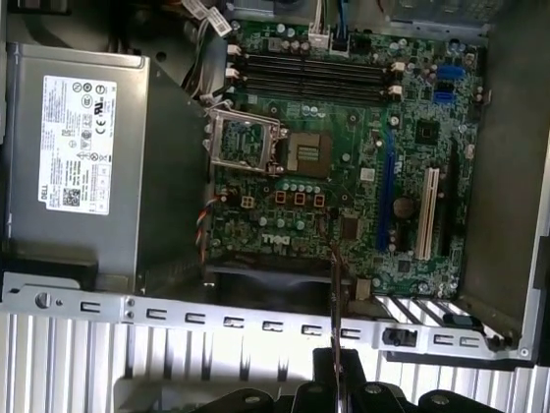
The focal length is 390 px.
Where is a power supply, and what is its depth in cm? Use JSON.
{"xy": [78, 143], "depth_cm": 22.7}
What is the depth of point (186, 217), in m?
0.320
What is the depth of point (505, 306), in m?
0.297
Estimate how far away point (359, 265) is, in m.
0.378
